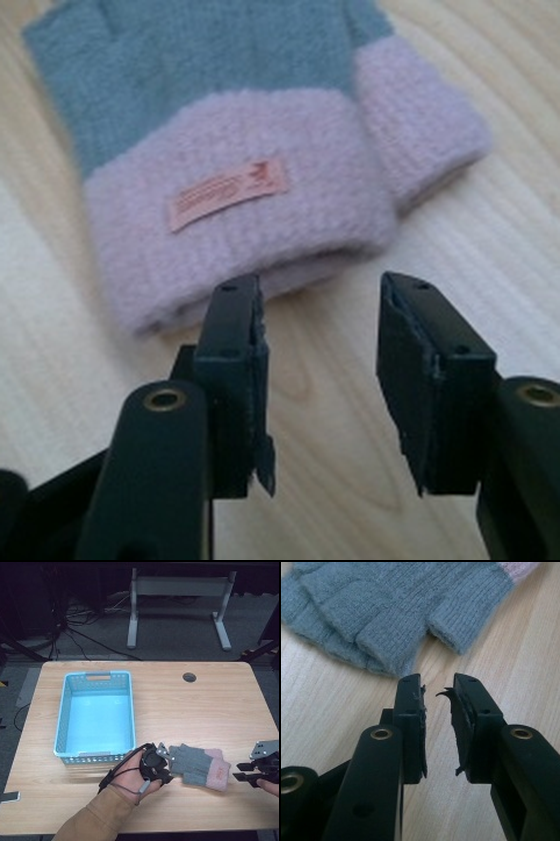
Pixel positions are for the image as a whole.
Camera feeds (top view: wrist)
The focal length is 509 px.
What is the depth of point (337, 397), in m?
0.148
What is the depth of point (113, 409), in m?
0.147
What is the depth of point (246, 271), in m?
0.132
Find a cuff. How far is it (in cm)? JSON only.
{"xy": [239, 199], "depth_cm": 13.4}
